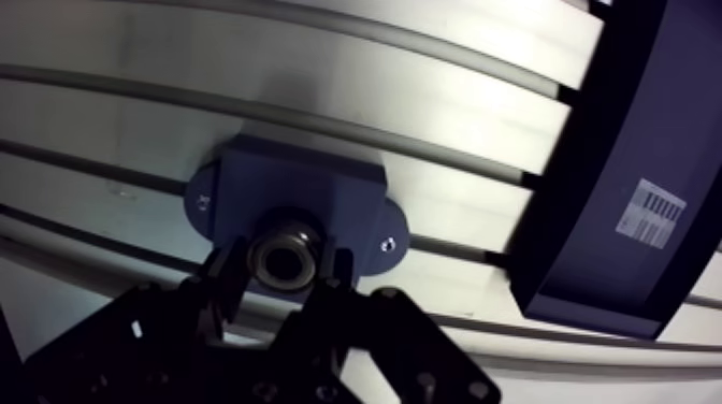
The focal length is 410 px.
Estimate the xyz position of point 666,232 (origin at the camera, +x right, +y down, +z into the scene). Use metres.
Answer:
(0.200, 0.013, 0.211)

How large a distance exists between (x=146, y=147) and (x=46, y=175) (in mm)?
83

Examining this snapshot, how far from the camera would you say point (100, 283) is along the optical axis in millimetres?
229

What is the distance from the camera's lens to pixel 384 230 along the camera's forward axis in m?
0.207

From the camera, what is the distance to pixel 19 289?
0.740 feet

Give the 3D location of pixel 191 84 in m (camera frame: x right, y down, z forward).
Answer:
(-0.080, -0.063, 0.182)

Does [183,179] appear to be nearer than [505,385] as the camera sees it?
Yes

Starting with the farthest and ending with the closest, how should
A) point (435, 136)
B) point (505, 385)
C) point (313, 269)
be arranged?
point (505, 385) → point (435, 136) → point (313, 269)

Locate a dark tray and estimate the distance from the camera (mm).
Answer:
(629, 161), 192 mm

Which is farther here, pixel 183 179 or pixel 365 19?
pixel 183 179

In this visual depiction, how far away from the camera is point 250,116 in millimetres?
195

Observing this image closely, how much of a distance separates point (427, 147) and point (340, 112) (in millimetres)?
48

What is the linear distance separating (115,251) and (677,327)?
0.428m

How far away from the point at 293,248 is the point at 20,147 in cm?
20.3

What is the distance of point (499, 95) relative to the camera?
18.5 centimetres

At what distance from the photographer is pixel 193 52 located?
6.90 inches

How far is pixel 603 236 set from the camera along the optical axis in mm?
212

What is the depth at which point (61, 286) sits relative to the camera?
223 millimetres
